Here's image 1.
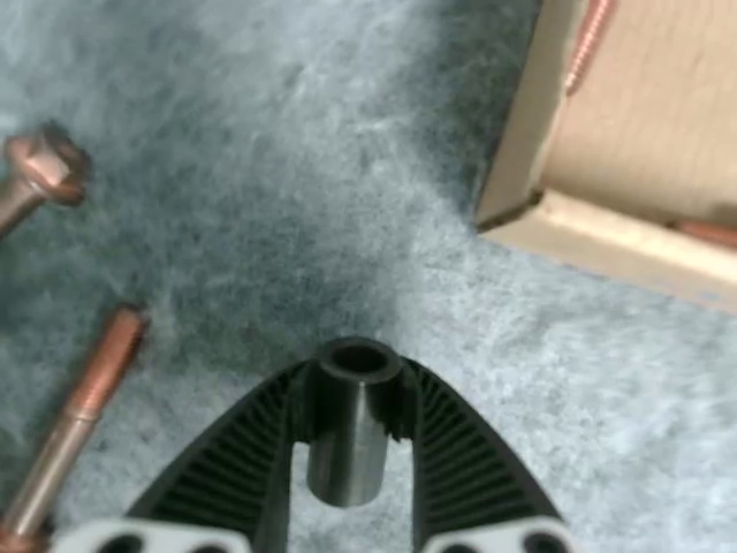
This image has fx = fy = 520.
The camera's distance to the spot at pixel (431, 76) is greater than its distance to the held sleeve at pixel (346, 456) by 21 mm.
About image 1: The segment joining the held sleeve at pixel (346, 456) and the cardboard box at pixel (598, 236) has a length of 66 mm.
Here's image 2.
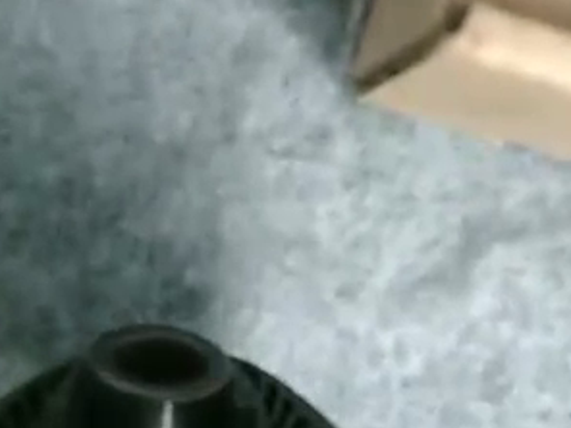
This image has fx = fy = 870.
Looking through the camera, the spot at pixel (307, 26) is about 125 mm away.
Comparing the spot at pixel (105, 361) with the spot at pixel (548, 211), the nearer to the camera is the spot at pixel (105, 361).
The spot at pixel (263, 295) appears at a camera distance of 127 mm.
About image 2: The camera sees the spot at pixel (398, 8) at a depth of 103 mm.
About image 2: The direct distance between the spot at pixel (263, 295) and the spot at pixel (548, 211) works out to 42 mm.
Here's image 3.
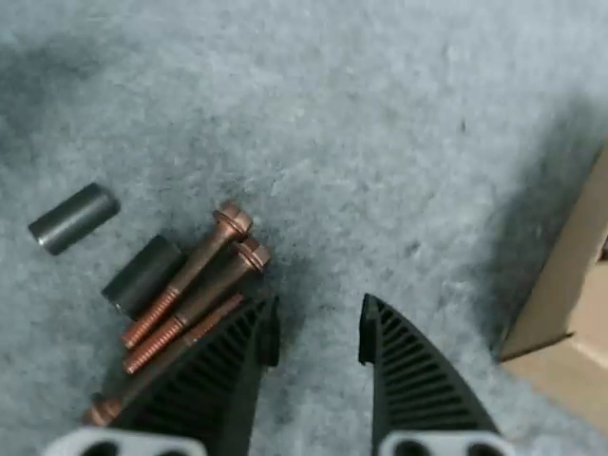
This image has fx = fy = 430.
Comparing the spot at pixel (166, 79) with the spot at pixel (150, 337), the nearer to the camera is the spot at pixel (150, 337).
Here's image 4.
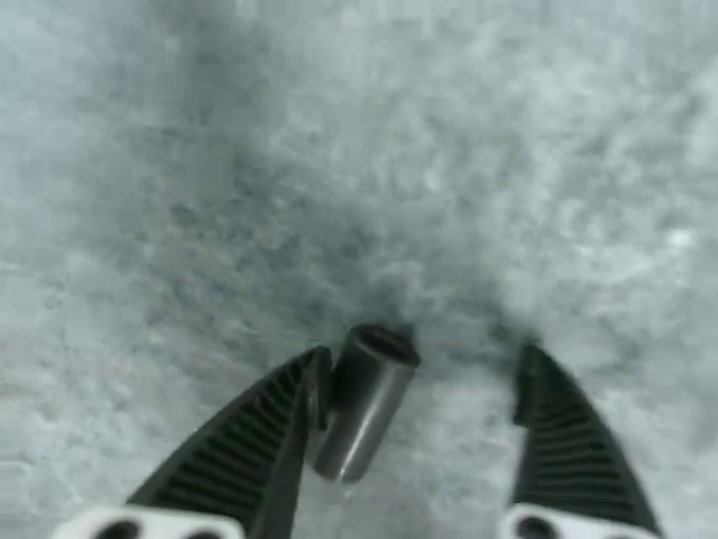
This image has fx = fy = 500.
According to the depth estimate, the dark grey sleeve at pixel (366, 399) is 115 mm from the camera.
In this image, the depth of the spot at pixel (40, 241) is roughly 140 mm.
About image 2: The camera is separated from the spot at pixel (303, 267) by 127 mm.
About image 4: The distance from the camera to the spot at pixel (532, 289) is 114 mm.
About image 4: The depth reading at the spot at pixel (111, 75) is 125 mm.
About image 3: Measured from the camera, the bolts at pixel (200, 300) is 175 mm away.
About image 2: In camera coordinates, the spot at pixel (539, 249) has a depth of 129 mm.
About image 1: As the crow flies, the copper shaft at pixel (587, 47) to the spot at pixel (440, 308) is 69 mm.
